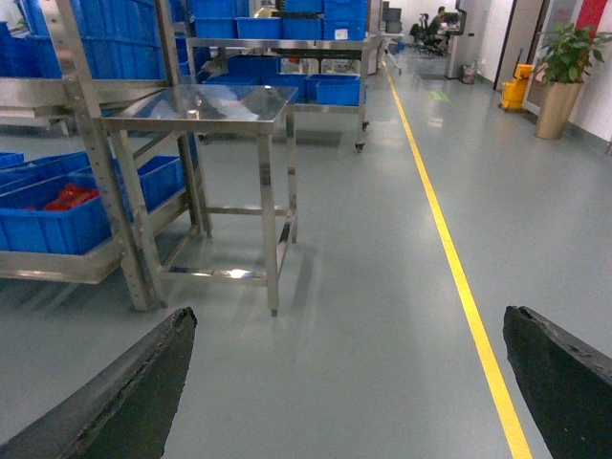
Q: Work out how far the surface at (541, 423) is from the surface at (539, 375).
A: 0.01 m
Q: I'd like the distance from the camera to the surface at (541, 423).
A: 0.09 m
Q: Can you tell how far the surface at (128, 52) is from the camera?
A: 1.45 m
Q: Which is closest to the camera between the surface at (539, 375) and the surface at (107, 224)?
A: the surface at (539, 375)
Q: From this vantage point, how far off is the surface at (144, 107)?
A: 1.27 m
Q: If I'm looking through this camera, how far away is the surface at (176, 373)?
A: 0.09 m
